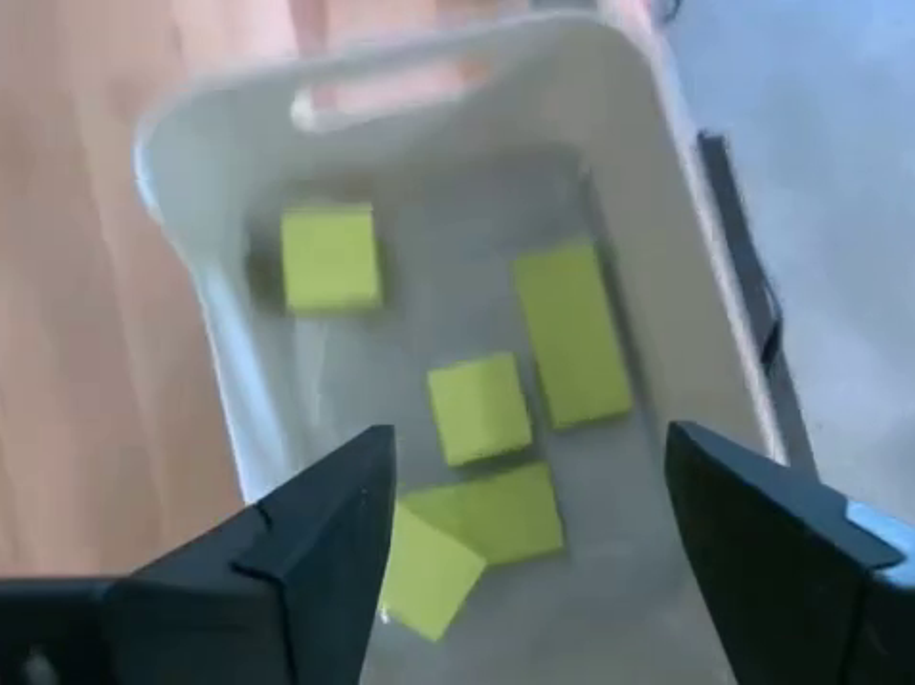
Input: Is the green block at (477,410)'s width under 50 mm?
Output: yep
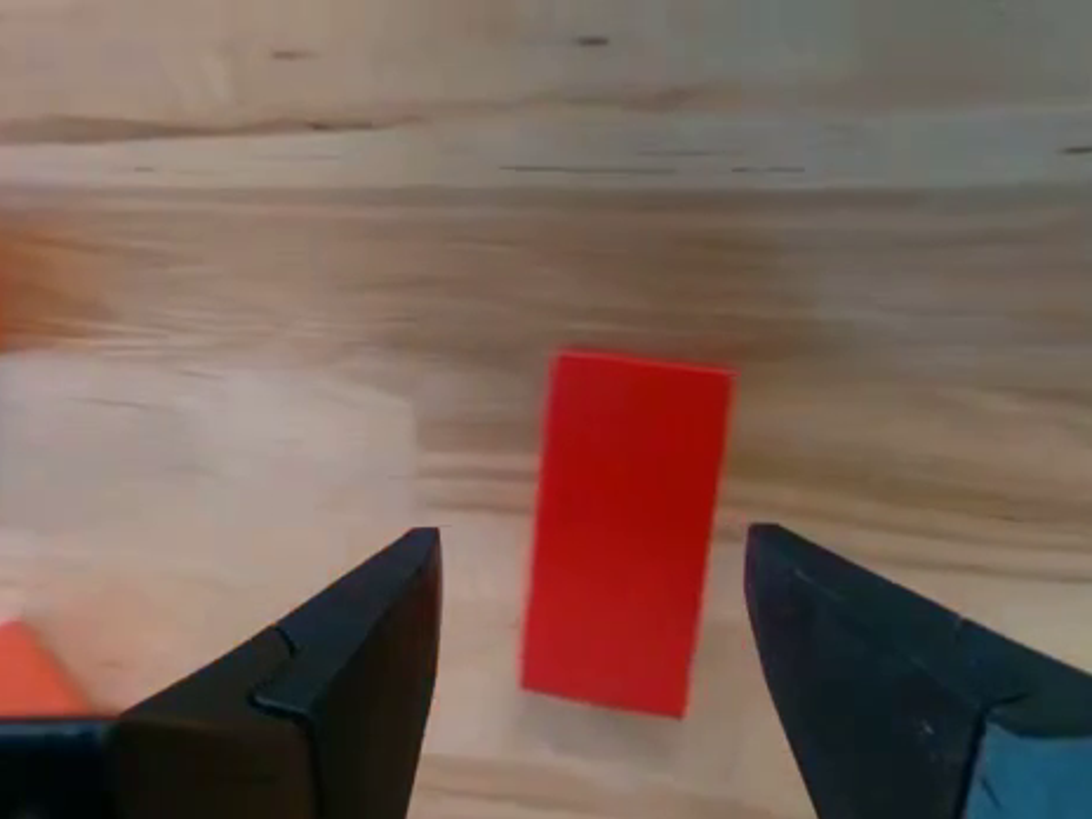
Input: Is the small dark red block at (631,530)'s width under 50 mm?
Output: yep
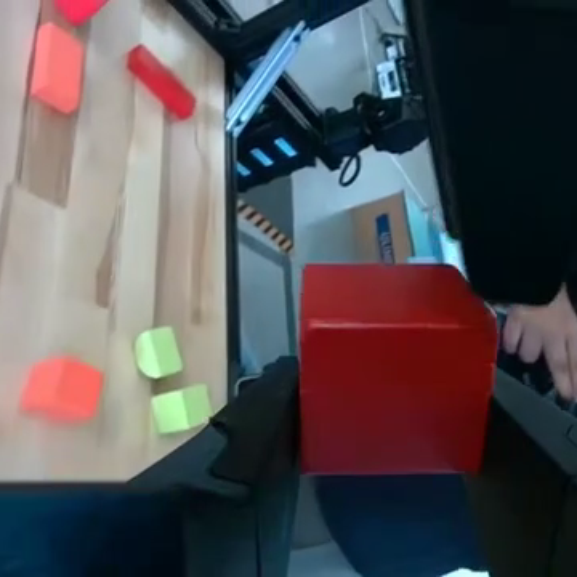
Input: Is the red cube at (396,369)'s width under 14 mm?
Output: nope
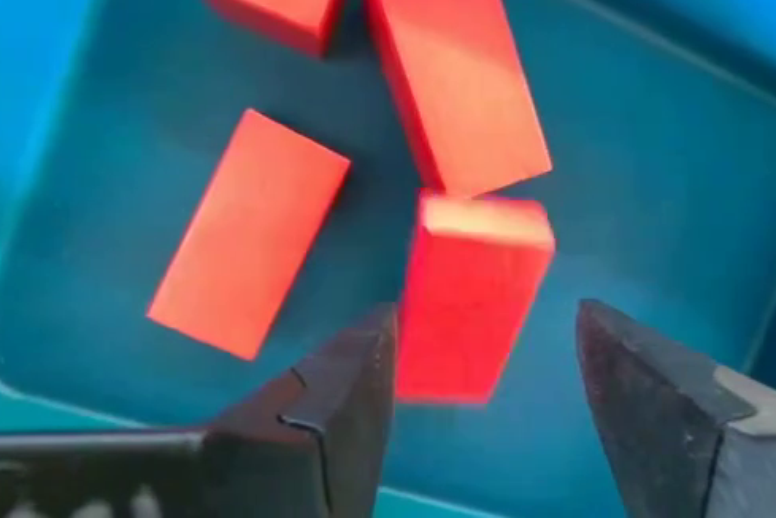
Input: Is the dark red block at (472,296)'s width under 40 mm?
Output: yep
